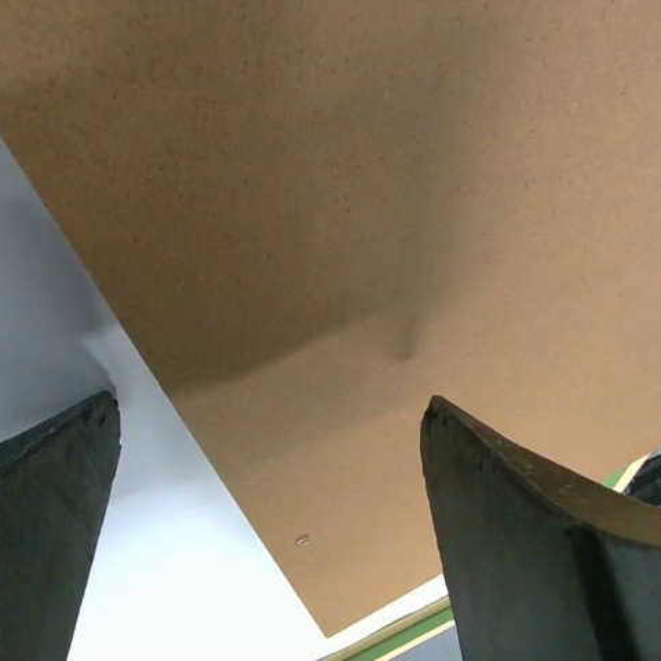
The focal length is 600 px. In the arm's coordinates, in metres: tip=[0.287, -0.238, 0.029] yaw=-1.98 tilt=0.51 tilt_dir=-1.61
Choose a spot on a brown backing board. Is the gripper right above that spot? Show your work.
Brown backing board: at (515, 207)
Spot straight below the gripper: (262, 394)
Error right in the image ≈ 0.067 m
Error up in the image ≈ 0.040 m
Image right, in the arm's axes = (cos(yaw), sin(yaw)) = (cos(-1.98), sin(-1.98)) = (-0.398, -0.917)
Image up, in the arm's axes = (-sin(yaw), cos(yaw)) = (0.917, -0.398)
Move = error right × image right + error up × image up = 0.067 × (-0.398, -0.917) + 0.040 × (0.917, -0.398) = (0.010, -0.077) m
New position = tip + move = (0.287, -0.238) + (0.010, -0.077) = (0.297, -0.315) m
Distance to move = √(0.010² + (-0.077)²) = 0.078 m
Lined up (within 0.02 m)? 0.078 ≥ 0.02, so no
